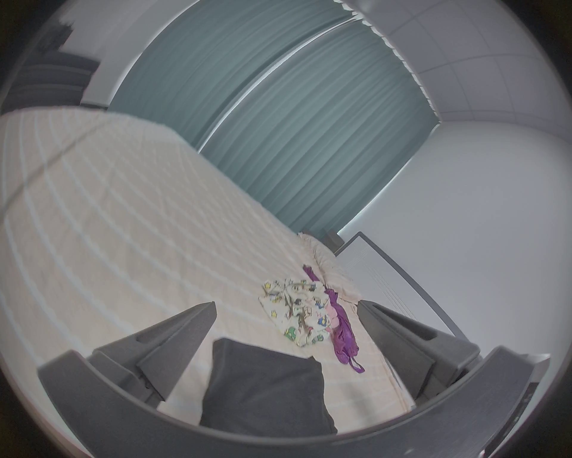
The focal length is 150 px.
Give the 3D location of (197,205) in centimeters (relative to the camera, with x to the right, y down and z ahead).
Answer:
(-35.3, -9.6, 56.7)

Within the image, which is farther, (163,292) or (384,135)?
(384,135)

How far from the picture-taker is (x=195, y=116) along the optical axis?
1.184 metres

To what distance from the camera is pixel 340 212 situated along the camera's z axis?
178.1 cm

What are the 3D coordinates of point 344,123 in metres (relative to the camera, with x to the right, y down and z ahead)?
(0.611, -1.095, 1.348)

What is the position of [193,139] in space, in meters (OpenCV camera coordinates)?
(-0.932, -0.906, 1.282)

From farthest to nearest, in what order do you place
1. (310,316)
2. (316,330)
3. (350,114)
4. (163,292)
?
(350,114) > (310,316) > (316,330) > (163,292)

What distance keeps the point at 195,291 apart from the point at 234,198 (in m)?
0.716

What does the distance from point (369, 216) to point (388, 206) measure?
0.801 ft

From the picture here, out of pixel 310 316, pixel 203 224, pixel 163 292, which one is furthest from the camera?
pixel 203 224

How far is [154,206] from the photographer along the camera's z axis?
37.7 centimetres

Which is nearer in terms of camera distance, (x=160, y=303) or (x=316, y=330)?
(x=160, y=303)

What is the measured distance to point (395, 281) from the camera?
0.925 m

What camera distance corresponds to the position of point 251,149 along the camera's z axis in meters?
1.402

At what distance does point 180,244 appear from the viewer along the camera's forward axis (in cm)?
37.3

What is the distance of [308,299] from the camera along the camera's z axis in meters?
0.515

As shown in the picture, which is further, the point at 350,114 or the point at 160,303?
the point at 350,114

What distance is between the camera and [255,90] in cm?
115.1

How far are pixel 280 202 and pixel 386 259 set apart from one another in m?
1.165

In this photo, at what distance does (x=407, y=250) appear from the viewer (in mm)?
1006

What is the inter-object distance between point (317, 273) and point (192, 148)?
1.314 metres

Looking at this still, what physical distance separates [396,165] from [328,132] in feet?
3.172

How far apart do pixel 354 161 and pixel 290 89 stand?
100.2 centimetres
